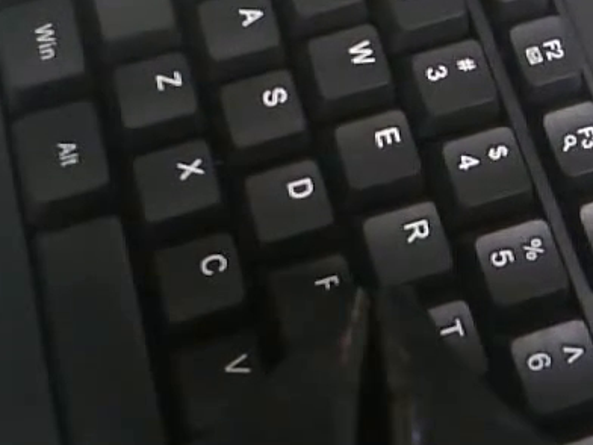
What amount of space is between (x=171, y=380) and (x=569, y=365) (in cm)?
7.0

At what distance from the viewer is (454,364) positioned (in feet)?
0.296

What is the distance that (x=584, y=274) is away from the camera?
0.447ft

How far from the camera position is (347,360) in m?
0.091

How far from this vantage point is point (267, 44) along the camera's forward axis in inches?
5.86

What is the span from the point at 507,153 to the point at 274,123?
0.045 m

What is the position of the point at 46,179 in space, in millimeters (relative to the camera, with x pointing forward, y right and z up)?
(146, -47, 8)

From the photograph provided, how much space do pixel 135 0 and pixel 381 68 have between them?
0.052 metres

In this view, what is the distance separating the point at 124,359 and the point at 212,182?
0.035m

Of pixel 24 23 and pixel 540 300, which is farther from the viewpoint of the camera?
pixel 24 23

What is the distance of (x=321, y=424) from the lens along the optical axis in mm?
77

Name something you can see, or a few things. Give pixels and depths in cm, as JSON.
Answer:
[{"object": "keyboard", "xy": [93, 321], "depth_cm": 14.0}]

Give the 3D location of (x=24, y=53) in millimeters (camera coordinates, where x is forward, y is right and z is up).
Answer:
(153, -54, 34)

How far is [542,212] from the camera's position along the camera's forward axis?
0.139 metres

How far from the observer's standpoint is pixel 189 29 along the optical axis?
0.152m

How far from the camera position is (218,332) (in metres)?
0.138
